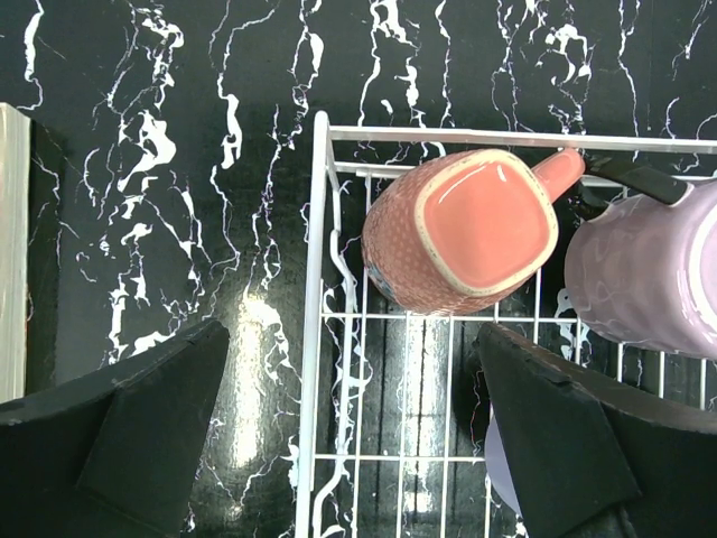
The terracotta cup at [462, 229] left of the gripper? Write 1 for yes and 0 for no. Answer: 0
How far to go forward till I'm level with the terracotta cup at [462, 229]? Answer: 3.2 centimeters
